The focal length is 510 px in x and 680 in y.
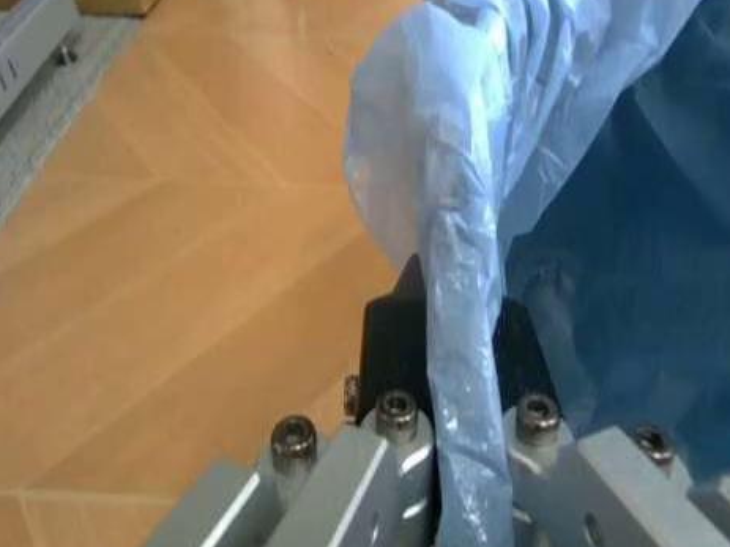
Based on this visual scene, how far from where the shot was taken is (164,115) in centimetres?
93.7

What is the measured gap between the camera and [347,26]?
3.716 ft

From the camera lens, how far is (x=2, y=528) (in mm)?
512

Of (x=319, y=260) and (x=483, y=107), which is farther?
(x=319, y=260)

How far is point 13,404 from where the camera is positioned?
59.4 centimetres

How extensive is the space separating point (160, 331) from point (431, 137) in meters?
0.610

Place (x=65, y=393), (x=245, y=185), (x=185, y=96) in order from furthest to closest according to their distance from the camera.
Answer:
1. (x=185, y=96)
2. (x=245, y=185)
3. (x=65, y=393)

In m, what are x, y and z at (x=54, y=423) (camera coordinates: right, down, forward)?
(-0.338, 0.123, 0.578)

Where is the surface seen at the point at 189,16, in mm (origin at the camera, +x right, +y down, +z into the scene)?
(-385, -428, 1167)

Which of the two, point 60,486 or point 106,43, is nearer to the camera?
point 60,486

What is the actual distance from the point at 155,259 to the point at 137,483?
26.5 centimetres

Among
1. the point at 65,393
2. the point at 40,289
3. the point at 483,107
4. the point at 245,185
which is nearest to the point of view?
the point at 483,107

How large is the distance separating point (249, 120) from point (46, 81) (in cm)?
42.3

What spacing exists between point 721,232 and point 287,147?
2.462 feet

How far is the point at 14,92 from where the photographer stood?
2.982ft

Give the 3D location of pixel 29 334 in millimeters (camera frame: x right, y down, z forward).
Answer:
(-412, 57, 653)

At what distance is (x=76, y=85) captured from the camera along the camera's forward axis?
1.007 m

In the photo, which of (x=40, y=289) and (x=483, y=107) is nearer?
(x=483, y=107)

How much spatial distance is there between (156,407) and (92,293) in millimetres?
186

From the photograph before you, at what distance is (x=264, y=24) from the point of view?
1.135 metres

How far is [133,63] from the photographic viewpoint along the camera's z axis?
105.2 cm

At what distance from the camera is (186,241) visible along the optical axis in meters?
0.743

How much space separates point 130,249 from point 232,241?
14.1 cm
